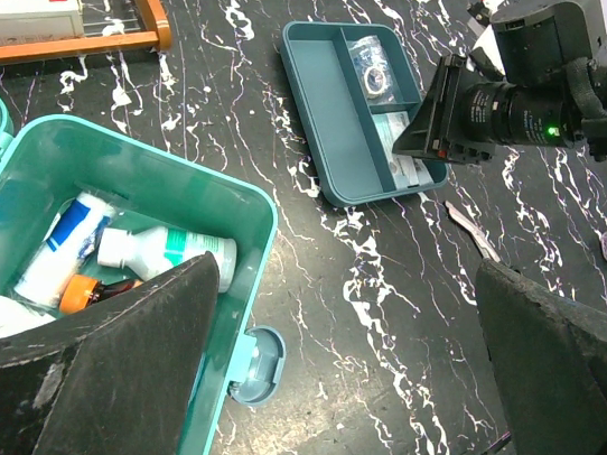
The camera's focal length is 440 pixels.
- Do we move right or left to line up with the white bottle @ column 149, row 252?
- It's left for the white bottle @ column 149, row 252.
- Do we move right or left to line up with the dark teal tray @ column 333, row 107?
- It's left for the dark teal tray @ column 333, row 107.
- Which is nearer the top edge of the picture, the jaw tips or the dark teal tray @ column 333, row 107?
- The dark teal tray @ column 333, row 107 is nearer the top of the picture than the jaw tips.
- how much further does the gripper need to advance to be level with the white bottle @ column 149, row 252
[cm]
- 10.4 cm ahead.
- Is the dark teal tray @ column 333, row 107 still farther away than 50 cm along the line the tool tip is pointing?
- No
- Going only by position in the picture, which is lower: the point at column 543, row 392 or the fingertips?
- The point at column 543, row 392 is lower in the picture.
